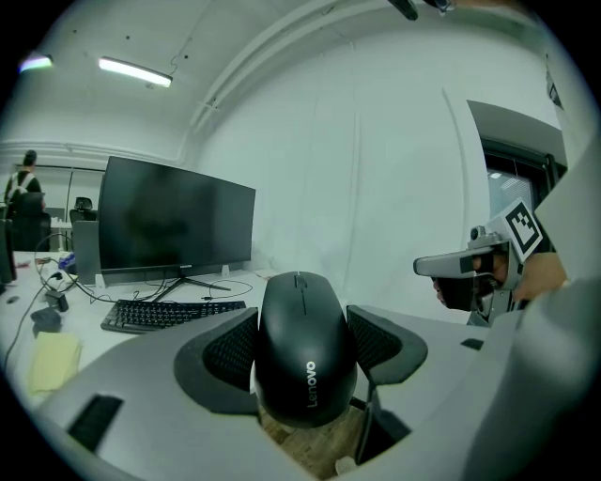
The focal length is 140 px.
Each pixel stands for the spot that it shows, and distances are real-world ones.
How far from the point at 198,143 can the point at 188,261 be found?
323.7cm

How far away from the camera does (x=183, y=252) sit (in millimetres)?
426

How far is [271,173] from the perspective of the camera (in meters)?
0.989

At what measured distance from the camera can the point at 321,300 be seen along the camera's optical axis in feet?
0.327

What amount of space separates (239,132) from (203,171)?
4.350 feet

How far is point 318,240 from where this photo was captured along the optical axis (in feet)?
2.447

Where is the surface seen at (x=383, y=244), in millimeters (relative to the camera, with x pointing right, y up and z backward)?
(350, -18, -557)

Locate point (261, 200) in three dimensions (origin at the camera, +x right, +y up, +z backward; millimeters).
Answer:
(-310, 309, -1052)

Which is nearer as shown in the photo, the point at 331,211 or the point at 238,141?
the point at 331,211

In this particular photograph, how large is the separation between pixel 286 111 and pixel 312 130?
1.414 feet

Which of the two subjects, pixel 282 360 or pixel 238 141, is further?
pixel 238 141

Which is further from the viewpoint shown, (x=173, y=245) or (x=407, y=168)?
(x=407, y=168)

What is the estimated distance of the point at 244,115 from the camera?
1398 mm

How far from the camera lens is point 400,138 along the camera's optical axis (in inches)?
19.33

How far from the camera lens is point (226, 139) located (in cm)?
163.4

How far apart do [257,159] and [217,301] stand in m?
1.147

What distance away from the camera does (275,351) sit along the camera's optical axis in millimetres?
71

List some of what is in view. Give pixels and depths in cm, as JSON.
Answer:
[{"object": "mouse", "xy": [305, 353], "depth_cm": 6.7}]
